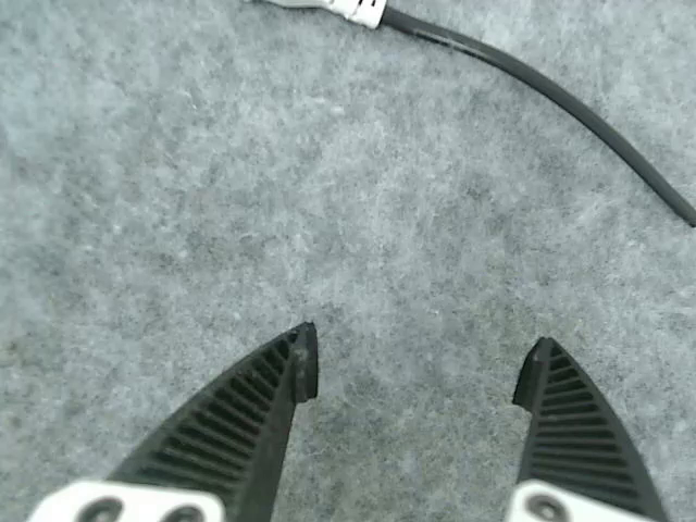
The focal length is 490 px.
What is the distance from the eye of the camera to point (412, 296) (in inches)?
5.43

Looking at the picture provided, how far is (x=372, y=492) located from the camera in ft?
0.442

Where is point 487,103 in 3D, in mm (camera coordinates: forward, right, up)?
(144, 38, 46)

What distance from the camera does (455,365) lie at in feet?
0.463

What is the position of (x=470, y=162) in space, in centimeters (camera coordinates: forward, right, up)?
(14.3, 3.2, 2.9)

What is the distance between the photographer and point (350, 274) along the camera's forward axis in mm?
134

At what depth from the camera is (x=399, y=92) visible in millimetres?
137

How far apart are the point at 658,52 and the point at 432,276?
4.22 inches

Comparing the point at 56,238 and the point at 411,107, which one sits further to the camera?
the point at 411,107

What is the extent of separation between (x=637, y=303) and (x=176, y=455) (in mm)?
143

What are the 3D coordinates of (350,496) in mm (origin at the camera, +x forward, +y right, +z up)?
(133, -2, -64)

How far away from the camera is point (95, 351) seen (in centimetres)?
11.8

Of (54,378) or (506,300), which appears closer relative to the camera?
(54,378)

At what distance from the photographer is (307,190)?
131 mm

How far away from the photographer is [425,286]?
13.9cm

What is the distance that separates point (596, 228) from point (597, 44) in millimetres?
58

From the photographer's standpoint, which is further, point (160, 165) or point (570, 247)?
point (570, 247)

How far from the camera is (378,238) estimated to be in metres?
0.136

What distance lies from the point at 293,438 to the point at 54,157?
9.0 cm

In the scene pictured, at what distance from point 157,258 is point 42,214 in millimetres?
27

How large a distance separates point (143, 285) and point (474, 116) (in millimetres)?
102
